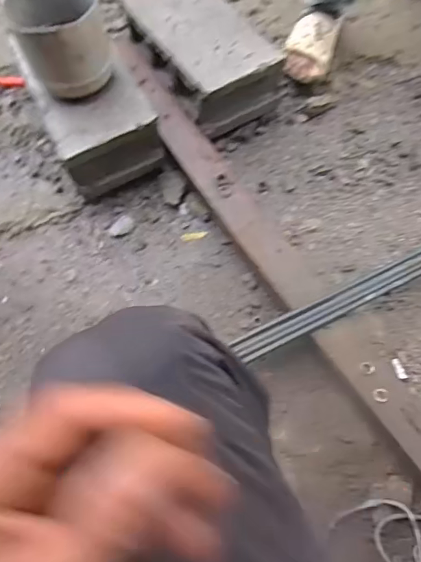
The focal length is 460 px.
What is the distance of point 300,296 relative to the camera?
77.0cm

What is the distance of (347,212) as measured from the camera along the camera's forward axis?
93.5 cm

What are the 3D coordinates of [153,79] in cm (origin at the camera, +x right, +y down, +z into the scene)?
(-12.1, -43.4, 100.7)

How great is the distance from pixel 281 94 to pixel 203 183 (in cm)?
29.5

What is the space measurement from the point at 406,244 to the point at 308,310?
0.30 metres

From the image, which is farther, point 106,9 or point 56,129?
point 106,9

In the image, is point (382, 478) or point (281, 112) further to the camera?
point (281, 112)

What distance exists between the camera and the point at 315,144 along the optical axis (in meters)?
0.99

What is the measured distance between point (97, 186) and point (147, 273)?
0.644ft

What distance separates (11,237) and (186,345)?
75.5cm

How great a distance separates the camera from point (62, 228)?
92.9 centimetres

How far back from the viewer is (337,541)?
0.66m

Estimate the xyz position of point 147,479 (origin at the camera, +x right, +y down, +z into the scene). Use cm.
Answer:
(-2.1, 6.7, 15.3)

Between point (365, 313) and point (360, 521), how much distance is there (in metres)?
0.34

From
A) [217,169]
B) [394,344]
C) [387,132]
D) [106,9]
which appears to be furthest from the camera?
[106,9]

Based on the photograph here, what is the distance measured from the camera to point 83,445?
15.9 cm

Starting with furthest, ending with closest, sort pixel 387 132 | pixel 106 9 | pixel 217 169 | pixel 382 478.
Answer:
pixel 106 9 → pixel 387 132 → pixel 217 169 → pixel 382 478

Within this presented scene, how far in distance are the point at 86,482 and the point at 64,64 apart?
0.80m

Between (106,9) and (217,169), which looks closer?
(217,169)

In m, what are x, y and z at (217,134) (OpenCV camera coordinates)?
(0.014, -0.306, 0.970)

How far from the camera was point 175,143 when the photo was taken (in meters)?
0.92

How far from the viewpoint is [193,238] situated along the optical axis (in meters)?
0.93

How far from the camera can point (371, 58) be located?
1.05 metres
